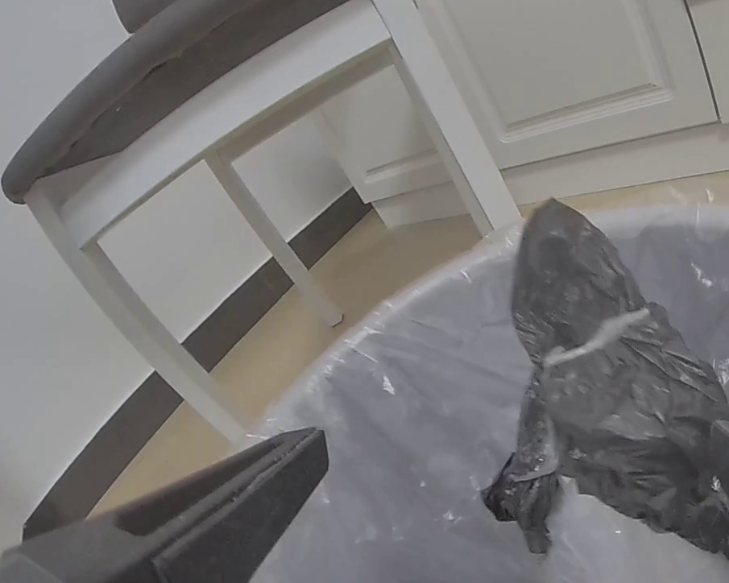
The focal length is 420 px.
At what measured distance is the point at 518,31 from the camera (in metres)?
0.49

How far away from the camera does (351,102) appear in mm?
811

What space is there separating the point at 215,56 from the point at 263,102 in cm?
4.7

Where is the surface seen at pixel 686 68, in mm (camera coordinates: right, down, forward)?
(390, -279, 368)

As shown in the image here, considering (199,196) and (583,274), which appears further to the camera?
(199,196)

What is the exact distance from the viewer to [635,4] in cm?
35.9

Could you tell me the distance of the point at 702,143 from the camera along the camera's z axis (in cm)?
42.3

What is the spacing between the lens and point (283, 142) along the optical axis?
1.14 m

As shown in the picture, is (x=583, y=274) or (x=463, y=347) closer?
(x=583, y=274)

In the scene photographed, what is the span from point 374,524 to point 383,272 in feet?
2.31

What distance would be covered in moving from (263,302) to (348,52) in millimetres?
881

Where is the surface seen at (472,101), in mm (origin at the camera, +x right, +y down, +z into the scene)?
(166, -312, 629)

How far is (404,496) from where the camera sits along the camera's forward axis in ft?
0.60

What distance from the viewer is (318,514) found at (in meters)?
0.17

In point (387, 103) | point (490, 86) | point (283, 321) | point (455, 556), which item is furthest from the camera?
point (283, 321)

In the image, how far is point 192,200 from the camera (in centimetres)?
100.1

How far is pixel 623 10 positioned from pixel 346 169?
70.9cm

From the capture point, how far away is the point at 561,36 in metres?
0.46

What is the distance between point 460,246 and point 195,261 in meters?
0.63

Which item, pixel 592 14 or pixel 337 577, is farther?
pixel 592 14

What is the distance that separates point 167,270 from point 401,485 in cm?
92.4

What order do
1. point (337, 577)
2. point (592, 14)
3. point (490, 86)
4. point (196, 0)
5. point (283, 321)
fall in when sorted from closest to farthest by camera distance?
1. point (337, 577)
2. point (196, 0)
3. point (592, 14)
4. point (490, 86)
5. point (283, 321)

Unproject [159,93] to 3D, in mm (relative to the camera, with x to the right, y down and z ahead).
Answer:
(-156, -132, 282)
